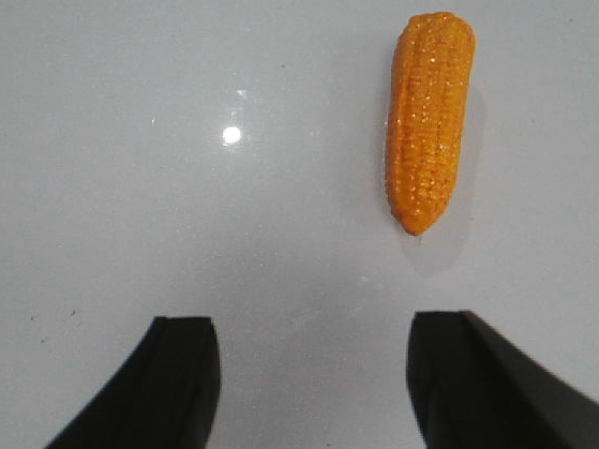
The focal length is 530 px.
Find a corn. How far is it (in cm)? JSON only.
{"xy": [436, 45], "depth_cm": 29.9}
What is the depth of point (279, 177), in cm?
32.0
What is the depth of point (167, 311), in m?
0.292
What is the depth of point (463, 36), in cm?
30.2
